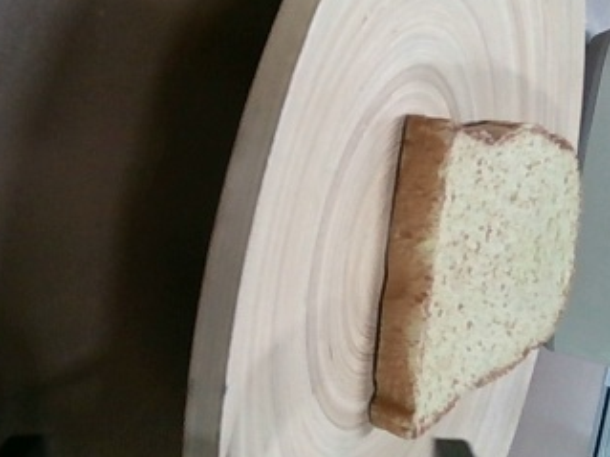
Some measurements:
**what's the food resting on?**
A pale wood-grain surface

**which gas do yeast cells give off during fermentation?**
Carbon dioxide

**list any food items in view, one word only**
Bread

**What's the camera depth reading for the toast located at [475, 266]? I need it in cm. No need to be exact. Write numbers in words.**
twenty-eight centimetres

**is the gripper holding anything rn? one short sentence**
No, the gripper isn't visibly holding anything.

